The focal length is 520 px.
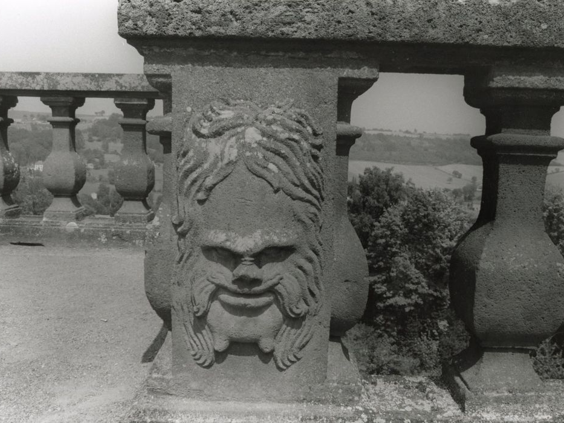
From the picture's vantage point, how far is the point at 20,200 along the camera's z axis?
284 inches

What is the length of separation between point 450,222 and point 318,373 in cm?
2050

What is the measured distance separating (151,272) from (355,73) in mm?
1122

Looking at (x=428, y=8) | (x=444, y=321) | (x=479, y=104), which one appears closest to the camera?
(x=428, y=8)

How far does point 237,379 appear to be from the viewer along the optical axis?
2.04 m

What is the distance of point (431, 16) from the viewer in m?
1.82

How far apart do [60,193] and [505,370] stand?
14.6 ft

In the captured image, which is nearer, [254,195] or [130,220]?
[254,195]

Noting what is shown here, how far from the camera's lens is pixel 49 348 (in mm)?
3307

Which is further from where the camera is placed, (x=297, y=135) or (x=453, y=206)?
(x=453, y=206)

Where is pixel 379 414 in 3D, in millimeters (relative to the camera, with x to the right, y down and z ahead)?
(380, 791, 2020)

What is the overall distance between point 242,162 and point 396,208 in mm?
23374

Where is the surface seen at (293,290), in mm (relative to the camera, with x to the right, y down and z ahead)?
(43, 296, 1929)

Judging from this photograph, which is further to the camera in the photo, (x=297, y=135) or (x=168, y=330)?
(x=168, y=330)

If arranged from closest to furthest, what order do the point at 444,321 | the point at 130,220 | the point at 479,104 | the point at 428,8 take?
the point at 428,8, the point at 479,104, the point at 130,220, the point at 444,321

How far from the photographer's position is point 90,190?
11075 mm

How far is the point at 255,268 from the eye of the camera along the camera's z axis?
73.4 inches

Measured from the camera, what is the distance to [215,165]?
1.86 m

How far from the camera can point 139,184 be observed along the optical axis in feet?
17.2

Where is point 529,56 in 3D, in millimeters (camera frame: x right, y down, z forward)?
(914, -573, 1906)

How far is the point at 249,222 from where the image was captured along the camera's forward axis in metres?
1.86

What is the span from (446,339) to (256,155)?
2128 centimetres

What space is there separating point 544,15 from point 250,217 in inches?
49.4
